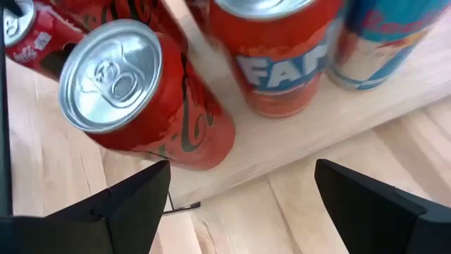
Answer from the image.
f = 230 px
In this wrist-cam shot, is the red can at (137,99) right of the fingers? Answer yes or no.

No.

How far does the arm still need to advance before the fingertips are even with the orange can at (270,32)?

0.8 cm.

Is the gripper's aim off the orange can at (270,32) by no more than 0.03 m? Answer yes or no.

No.

